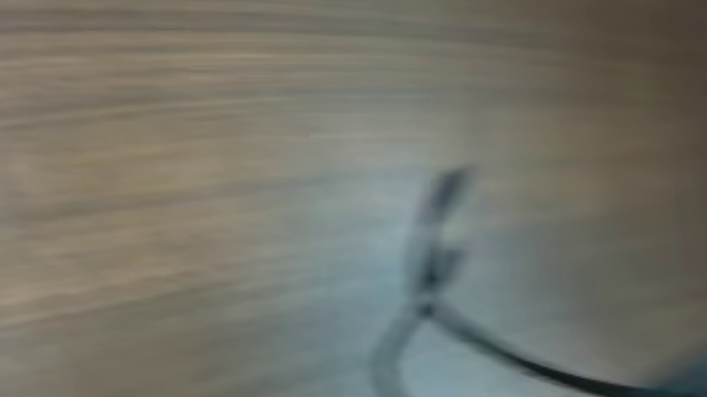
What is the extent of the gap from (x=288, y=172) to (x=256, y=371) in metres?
0.132

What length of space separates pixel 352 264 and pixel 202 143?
134 mm

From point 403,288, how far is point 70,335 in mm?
232

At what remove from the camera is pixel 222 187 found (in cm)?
37.8

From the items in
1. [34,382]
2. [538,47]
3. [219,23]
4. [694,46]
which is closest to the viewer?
[34,382]

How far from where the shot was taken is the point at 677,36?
0.664 meters

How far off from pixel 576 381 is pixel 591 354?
3.0 centimetres

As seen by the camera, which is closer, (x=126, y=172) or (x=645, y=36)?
(x=126, y=172)

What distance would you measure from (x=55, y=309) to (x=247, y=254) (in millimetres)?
118

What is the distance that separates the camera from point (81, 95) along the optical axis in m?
0.335

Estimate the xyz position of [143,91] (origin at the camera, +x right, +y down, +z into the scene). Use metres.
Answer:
(-0.123, -0.062, 0.354)

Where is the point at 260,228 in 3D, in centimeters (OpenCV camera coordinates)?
(-6.1, 2.0, 39.1)

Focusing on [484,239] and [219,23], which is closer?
[219,23]

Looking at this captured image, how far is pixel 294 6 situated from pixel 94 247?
0.203 meters

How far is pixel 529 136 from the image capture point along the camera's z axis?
534 millimetres

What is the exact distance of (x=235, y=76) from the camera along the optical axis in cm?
38.8

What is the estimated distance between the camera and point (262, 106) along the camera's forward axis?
397mm

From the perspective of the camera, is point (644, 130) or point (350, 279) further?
point (644, 130)

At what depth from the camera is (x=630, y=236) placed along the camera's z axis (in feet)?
1.994

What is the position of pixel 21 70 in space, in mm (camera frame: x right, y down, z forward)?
(-177, -68, 318)

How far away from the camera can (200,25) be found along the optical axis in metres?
0.376

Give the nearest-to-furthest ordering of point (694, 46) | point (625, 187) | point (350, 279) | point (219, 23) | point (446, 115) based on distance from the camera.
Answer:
point (219, 23) < point (350, 279) < point (446, 115) < point (625, 187) < point (694, 46)

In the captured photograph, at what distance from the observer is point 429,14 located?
479 mm
